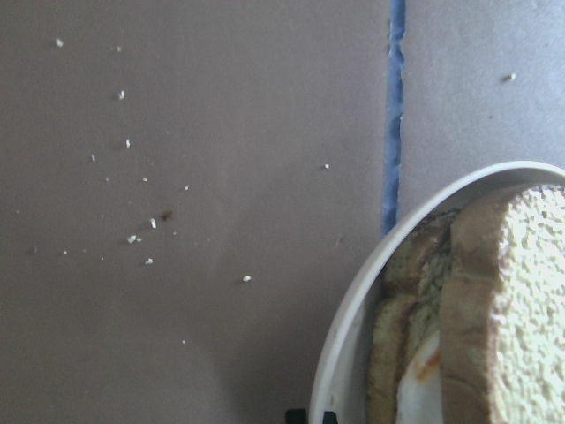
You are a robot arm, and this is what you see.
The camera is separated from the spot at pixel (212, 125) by 17.7 cm.
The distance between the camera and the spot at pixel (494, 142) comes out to 23.3 cm.
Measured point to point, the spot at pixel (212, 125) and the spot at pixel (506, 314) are 13.1 cm apart.
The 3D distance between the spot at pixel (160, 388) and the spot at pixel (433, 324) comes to 11.2 cm.
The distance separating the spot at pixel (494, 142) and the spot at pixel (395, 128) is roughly 6.8 cm.
